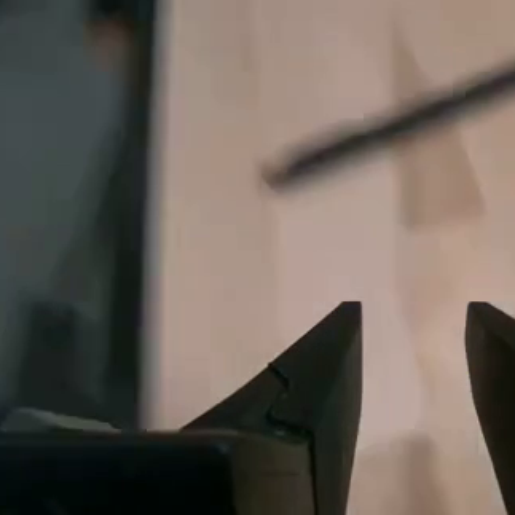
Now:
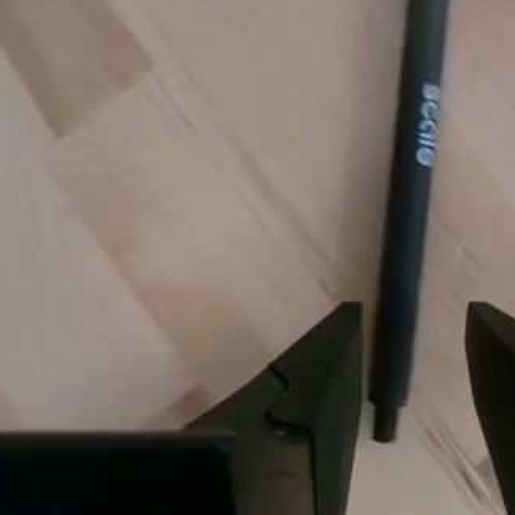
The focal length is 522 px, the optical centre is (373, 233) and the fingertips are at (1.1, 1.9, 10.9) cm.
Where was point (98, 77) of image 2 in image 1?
[446, 210]
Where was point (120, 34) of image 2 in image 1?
[472, 188]
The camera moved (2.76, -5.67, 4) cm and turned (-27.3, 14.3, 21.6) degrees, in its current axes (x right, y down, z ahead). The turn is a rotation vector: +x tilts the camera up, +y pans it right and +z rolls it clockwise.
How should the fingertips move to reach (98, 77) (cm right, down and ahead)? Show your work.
Match in image 1: (446, 210)
Lens distortion: small
Corrected for the turn = (446, 210) rotated by (27.3, -14.3, -21.6) degrees = (248, -65)
Parallax in x = 248 - 98 = 150 px
Pixels from centre = 248 - 373 = -125 px
Depth = (focal length * move right - pixels from centre * move ahead) / parallax = (522 * 2.76 - (-125) * 4) / 150 = (1440.72 - (-500)) / 150 = 1940.72 / 150 = 12.9 cm
Right of the camera = (x - centre x) * depth / focal length = (98 - 373) * 12.9 / 522 = -6.8 cm
Down from the camera = (y - centre y) * depth / focal length = (77 - 233) * 12.9 / 522 = -3.9 cm
From the fingertips = (right, down, depth) - fingertips = (-6.8, -3.9, 12.9) - (1.1, 1.9, 10.9) = (-7.9, -5.8, 2.0) cm
Would closing now pinch that exact spot? no
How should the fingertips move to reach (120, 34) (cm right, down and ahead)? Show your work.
Match in image 1: (472, 188)
Lens distortion: small
Corrected for the turn = (472, 188) rotated by (27.3, -14.3, -21.6) degrees = (266, -104)
Parallax in x = 266 - 120 = 146 px
Pixels from centre = 266 - 373 = -107 px
Depth = (focal length * move right - pixels from centre * move ahead) / parallax = (522 * 2.76 - (-107) * 4) / 146 = (1440.72 - (-428)) / 146 = 1868.72 / 146 = 12.8 cm
Right of the camera = (x - centre x) * depth / focal length = (120 - 373) * 12.8 / 522 = -6.2 cm
Down from the camera = (y - centre y) * depth / focal length = (34 - 233) * 12.8 / 522 = -4.9 cm
From the fingertips = (right, down, depth) - fingertips = (-6.2, -4.9, 12.8) - (1.1, 1.9, 10.9) = (-7.3, -6.8, 1.9) cm
Would closing now pinch that exact spot? no
